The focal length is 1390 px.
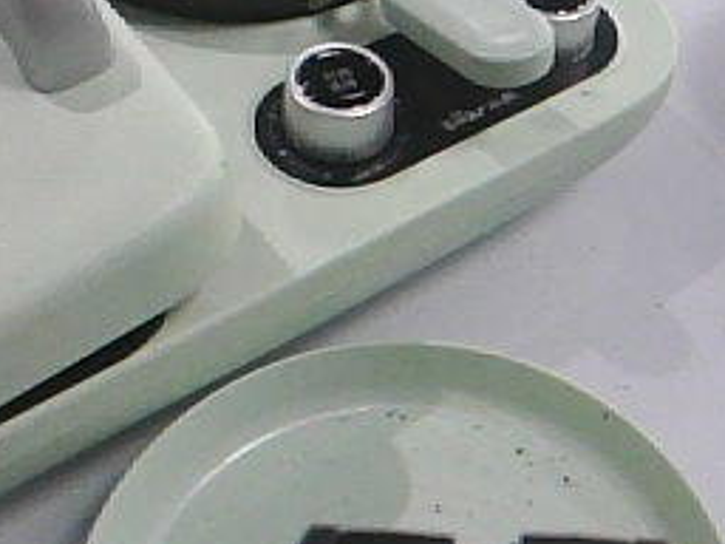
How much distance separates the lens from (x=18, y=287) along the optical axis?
0.342 m

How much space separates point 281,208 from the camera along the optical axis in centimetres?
41.6

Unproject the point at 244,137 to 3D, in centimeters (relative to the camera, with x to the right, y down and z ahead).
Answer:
(-3.6, -4.1, 43.3)

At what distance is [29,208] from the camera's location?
35.0 cm

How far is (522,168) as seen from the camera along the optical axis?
17.19 inches

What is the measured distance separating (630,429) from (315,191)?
0.120 metres

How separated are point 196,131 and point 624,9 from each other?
186 millimetres

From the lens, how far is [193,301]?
393mm

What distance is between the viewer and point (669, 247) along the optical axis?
0.494m

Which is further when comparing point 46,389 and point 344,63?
point 344,63

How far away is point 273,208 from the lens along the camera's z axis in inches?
16.36

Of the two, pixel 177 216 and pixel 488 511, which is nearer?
pixel 177 216

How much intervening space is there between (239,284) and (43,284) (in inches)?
2.69

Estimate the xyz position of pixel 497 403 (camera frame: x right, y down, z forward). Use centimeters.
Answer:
(4.2, 4.2, 43.6)

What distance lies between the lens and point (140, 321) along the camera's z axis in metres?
0.368

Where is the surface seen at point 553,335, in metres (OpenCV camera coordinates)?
(0.065, 0.022, 0.466)

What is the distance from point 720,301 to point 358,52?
6.14 inches

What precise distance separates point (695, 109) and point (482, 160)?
144mm

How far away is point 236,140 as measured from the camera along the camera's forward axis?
1.417 ft

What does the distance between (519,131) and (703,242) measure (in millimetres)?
98
